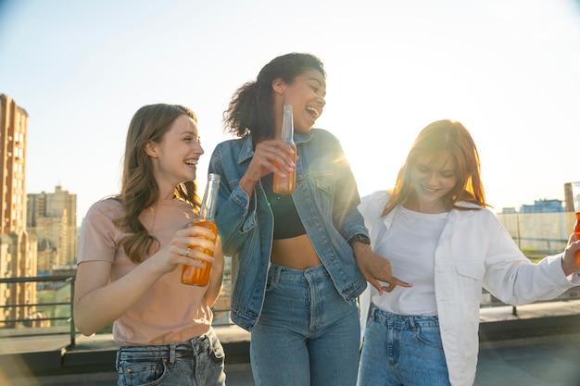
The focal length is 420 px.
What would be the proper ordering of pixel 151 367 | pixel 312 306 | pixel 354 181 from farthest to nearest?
1. pixel 354 181
2. pixel 312 306
3. pixel 151 367

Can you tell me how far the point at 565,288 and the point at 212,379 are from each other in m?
1.44

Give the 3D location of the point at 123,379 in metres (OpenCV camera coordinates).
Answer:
(-0.56, 0.63, 1.40)

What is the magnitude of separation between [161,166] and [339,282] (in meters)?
0.89

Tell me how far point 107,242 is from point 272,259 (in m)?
0.70

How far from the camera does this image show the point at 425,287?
1899mm

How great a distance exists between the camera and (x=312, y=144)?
203 cm

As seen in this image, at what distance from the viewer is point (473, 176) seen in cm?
202

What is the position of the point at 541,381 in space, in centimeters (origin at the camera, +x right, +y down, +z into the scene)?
(261, 196, 433)

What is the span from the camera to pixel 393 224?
6.84ft

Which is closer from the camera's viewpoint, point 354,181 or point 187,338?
point 187,338

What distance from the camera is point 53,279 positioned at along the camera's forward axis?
4.89m

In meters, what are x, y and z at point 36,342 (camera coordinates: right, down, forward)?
(-3.11, 1.84, 5.12)

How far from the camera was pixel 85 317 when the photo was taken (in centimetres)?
131

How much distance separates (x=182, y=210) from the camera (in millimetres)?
1740

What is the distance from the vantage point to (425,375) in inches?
70.4

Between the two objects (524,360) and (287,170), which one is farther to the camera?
(524,360)

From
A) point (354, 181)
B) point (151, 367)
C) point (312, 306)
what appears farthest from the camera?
point (354, 181)

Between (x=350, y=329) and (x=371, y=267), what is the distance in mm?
288

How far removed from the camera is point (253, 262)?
1769 millimetres

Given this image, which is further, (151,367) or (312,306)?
(312,306)

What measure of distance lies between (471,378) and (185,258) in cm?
140

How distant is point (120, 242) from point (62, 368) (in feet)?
13.2
